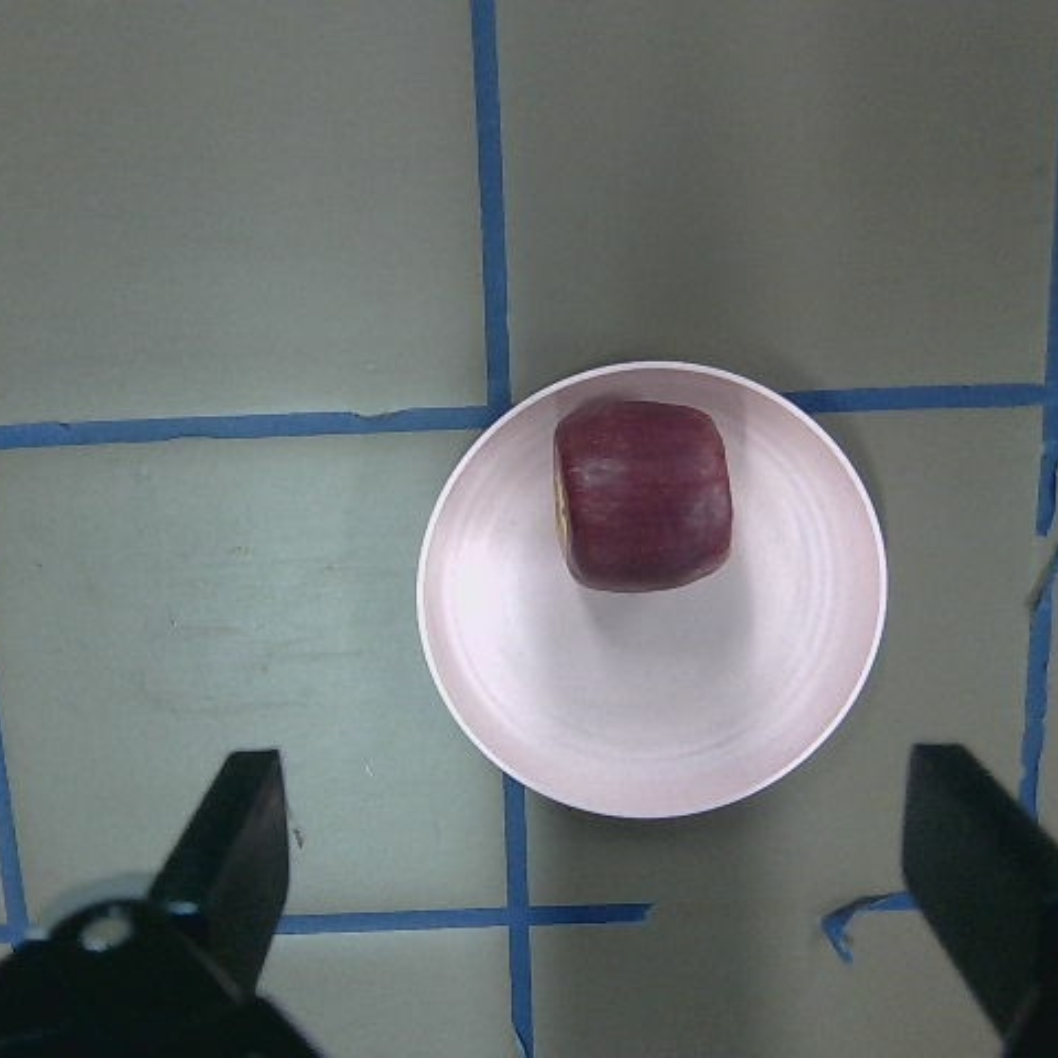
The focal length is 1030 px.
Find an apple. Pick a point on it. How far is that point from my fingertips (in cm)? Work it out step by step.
Where the fingertips would meet: pixel (592, 774), depth ~ 15.9 cm
Apple: pixel (644, 490), depth ~ 38.1 cm
Ahead = object depth - fingertip depth = 38.1 - 15.9 = 22.2 cm
Right of the fingertips ~ 3.5 cm
Down from the fingertips ~ -5.1 cm
Total distance = sqrt(ahead**2 + right**2 + down**2) = sqrt(22.2**2 + 3.5**2 + (-5.1)**2) = 23.0 cm
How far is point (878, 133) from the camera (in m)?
0.422
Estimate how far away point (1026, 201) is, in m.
0.427
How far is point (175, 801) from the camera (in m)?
0.478
